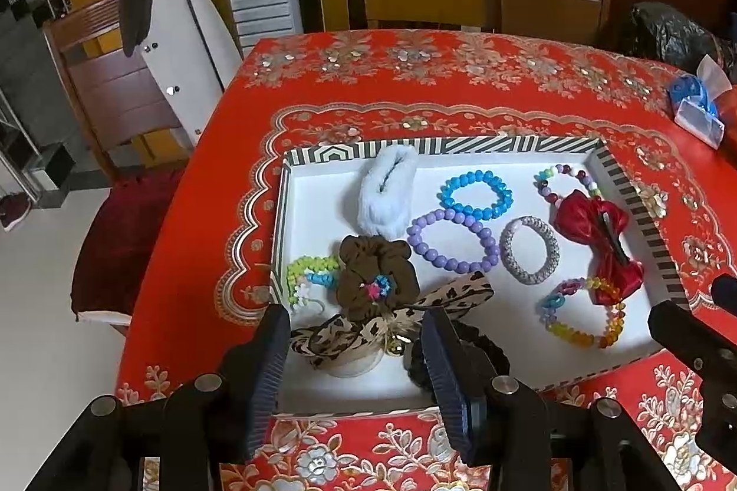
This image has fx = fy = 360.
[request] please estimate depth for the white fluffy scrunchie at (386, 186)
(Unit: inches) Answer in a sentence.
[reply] Seen from the camera, the white fluffy scrunchie at (386, 186) lies at a depth of 10.7 inches.
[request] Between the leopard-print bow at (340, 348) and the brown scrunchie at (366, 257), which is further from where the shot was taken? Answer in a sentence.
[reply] Between the brown scrunchie at (366, 257) and the leopard-print bow at (340, 348), the more distant from the lens is the brown scrunchie.
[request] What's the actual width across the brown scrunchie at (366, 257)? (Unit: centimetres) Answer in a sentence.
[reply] The breadth of the brown scrunchie at (366, 257) is about 5.5 centimetres.
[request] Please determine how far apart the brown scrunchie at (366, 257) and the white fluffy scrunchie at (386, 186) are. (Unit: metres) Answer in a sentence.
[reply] From the brown scrunchie at (366, 257) to the white fluffy scrunchie at (386, 186) it is 0.056 metres.
